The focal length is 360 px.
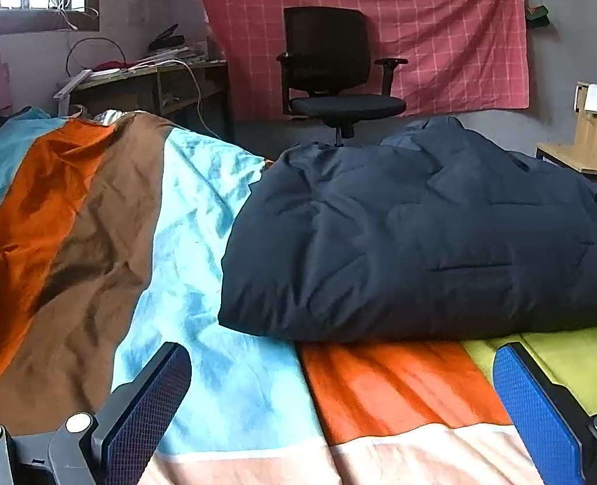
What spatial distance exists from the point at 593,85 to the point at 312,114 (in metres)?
1.274

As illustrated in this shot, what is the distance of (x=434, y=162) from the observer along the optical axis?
1.156ft

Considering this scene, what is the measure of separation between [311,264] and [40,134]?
68.1 centimetres

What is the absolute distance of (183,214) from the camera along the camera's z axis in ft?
1.730

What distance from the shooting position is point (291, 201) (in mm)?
367

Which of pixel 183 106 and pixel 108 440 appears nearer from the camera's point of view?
pixel 108 440

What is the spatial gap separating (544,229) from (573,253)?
0.038 metres

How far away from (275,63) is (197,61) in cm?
43.1

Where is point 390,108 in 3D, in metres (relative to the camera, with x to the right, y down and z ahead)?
(0.386, -0.582, 1.463)

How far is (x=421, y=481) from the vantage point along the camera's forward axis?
0.201 metres

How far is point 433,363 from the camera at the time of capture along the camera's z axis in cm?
28.9

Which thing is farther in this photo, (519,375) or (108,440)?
(519,375)

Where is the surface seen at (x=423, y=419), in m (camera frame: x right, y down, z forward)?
(0.095, 0.139, 0.249)

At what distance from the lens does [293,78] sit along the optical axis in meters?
1.695

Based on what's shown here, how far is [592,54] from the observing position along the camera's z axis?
1.613m

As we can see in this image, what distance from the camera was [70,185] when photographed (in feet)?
1.885

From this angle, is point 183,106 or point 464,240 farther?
point 183,106
